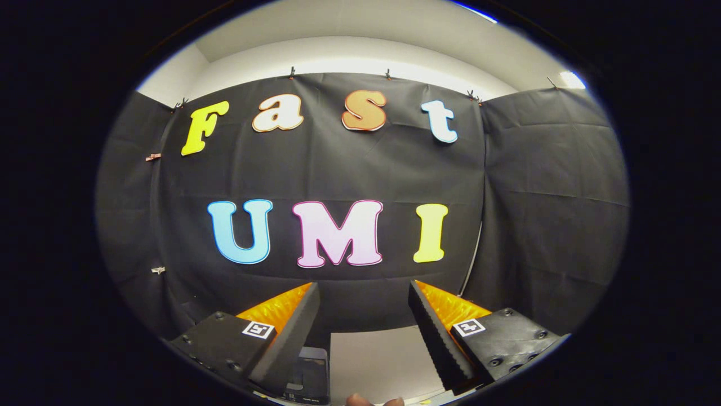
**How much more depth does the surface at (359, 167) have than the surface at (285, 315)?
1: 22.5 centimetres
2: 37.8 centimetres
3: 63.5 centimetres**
3

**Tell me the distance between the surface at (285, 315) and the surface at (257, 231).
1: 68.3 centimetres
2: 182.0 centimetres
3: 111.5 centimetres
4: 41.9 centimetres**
1

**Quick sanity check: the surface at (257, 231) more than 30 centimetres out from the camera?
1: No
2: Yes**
2

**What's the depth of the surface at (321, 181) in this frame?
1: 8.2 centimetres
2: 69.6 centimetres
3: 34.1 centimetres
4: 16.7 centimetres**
2

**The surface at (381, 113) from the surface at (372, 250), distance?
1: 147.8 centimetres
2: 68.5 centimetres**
2

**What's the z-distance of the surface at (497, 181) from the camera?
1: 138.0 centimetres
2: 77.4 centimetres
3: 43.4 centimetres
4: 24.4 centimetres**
2

